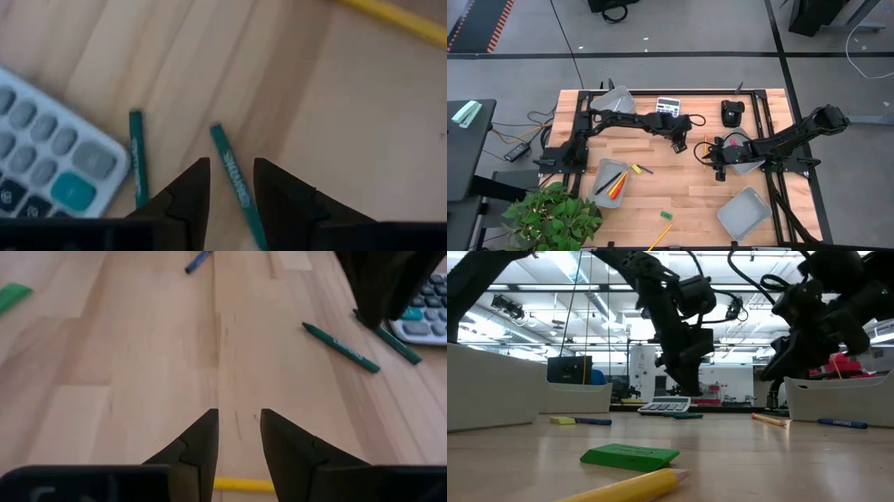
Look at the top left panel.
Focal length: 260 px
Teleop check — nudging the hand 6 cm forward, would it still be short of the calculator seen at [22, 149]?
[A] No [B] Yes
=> A
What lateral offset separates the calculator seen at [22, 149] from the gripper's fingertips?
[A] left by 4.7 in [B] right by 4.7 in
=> A
